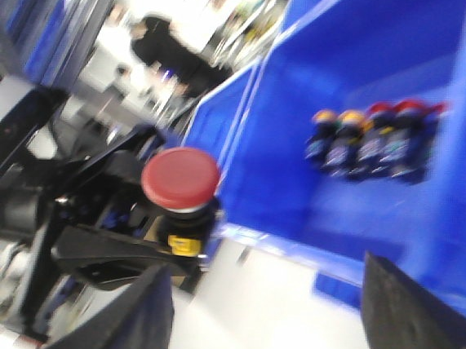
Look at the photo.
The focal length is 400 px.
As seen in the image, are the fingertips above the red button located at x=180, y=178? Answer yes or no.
No.
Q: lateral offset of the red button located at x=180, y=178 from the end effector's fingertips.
Left by 4.2 centimeters.
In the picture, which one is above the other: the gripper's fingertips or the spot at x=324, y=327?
The gripper's fingertips.
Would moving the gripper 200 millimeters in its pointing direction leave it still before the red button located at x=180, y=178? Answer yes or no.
No.
